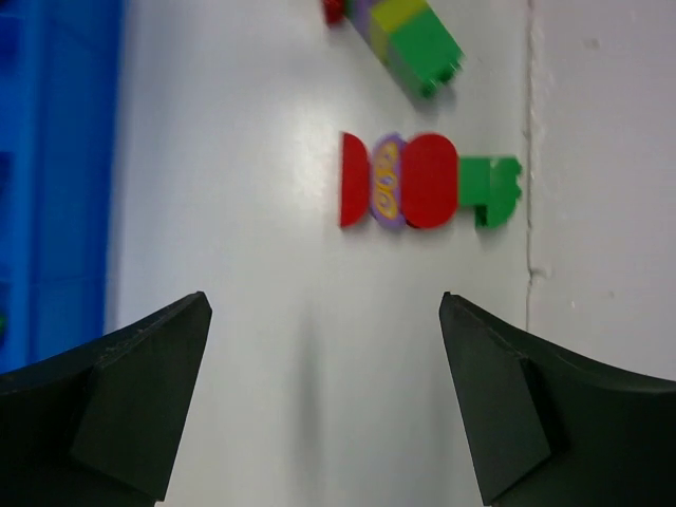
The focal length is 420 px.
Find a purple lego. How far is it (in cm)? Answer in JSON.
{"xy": [386, 163], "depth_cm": 27.4}
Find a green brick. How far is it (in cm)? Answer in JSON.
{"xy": [424, 53], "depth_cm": 25.5}
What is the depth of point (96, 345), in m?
0.10
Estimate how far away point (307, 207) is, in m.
0.31
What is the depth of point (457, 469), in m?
0.31
